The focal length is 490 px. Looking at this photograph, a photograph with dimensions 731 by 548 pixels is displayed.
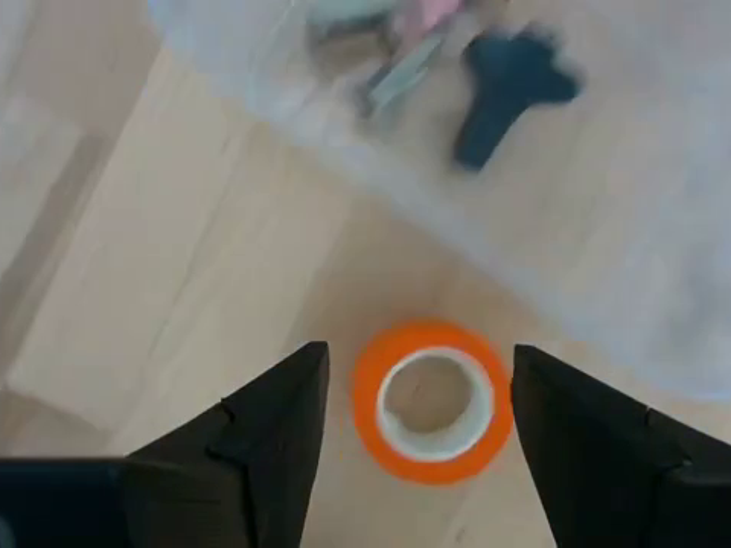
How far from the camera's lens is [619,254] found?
0.697ft

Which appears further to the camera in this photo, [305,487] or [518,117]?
[518,117]

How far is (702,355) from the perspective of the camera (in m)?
0.22

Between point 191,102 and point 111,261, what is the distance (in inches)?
2.78

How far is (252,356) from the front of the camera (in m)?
0.20

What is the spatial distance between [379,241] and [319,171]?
1.49 inches

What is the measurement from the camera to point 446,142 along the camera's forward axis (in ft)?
0.68

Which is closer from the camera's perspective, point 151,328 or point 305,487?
point 305,487

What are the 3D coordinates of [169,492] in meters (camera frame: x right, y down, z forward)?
(-0.016, 0.018, 0.041)

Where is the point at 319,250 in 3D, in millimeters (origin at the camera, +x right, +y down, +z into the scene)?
(-19, -10, 203)

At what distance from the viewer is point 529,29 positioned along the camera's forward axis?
207 mm

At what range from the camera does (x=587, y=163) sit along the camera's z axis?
0.21 m

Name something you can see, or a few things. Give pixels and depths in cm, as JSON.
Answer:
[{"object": "dark claw-shaped stapler remover", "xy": [509, 89], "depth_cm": 20.7}]

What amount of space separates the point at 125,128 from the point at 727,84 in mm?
257

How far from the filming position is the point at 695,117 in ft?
0.70

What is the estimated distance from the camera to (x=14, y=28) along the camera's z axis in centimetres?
19.2

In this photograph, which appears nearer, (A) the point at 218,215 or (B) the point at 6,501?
(B) the point at 6,501

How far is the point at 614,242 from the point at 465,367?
8.9 centimetres
